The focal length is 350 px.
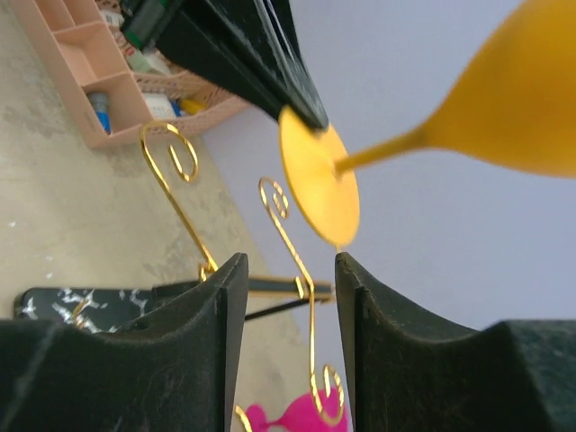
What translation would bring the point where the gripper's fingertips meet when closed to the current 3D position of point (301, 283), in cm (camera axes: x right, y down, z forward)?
(0.8, 4.8, 21.1)

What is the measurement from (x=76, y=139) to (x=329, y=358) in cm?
75.0

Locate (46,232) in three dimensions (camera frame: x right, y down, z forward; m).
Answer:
(-0.308, 0.015, 0.435)

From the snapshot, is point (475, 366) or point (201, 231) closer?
point (475, 366)

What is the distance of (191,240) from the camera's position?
671 millimetres

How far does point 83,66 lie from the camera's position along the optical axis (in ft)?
1.808

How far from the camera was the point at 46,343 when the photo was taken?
0.034 metres

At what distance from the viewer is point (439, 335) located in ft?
0.214

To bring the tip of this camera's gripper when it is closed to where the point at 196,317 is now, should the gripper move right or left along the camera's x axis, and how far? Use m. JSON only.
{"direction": "left", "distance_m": 0.022}

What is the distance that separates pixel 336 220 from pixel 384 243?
0.657 metres

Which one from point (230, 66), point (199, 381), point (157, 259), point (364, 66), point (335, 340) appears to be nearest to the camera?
point (199, 381)

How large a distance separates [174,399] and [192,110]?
2.594 feet

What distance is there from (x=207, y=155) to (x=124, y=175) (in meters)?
0.269

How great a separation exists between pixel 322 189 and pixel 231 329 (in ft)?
0.260

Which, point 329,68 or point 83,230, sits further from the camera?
point 329,68

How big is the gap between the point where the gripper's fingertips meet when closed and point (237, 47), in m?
0.093

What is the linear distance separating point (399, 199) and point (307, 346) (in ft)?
1.474

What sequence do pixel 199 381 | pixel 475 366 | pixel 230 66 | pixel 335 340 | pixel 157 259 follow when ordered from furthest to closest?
1. pixel 335 340
2. pixel 157 259
3. pixel 230 66
4. pixel 199 381
5. pixel 475 366

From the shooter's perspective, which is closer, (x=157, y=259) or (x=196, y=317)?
(x=196, y=317)

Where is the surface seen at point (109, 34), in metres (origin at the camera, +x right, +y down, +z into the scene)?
(-0.284, -0.286, 0.536)

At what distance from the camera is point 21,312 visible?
368 millimetres

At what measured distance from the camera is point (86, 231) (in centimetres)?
48.5

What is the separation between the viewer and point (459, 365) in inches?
1.75

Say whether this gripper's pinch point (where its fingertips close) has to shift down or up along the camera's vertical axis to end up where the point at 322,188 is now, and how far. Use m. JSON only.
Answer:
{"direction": "up", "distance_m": 0.030}

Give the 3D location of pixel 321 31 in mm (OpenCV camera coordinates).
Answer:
(55, -379, 702)

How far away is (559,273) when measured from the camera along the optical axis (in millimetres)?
703

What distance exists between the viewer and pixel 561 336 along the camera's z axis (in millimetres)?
34
